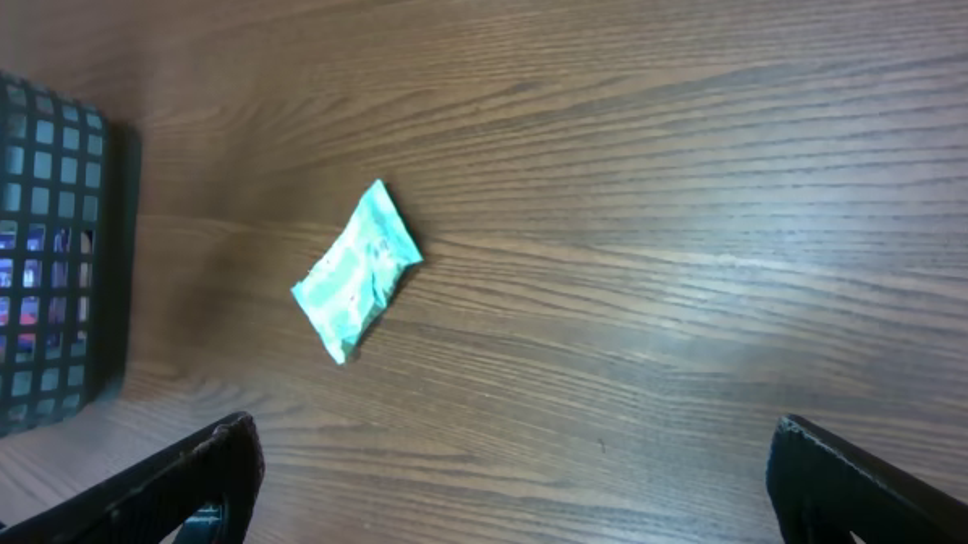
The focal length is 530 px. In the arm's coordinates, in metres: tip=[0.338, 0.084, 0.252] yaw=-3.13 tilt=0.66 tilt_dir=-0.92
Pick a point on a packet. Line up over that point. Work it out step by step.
Packet: pixel (358, 269)
Where the gripper would land: (688, 339)
Error right in the image ~ -0.249 m
Error up in the image ~ 0.048 m
Image right, in the arm's axes = (cos(yaw), sin(yaw)) = (cos(-3.13), sin(-3.13)) = (-1.000, -0.012)
Image up, in the arm's axes = (-sin(yaw), cos(yaw)) = (0.012, -1.000)
Move = error right * image right + error up * image up = -0.249 * (-1.000, -0.012) + 0.048 * (0.012, -1.000) = (0.250, -0.045) m
Goal = tip + move = (0.338, 0.084) + (0.250, -0.045) = (0.588, 0.039) m
Distance to move = sqrt(0.250**2 + (-0.045)**2) = 0.254 m
Lined up before moving (within 0.02 m)? 0.254 >= 0.02, so no
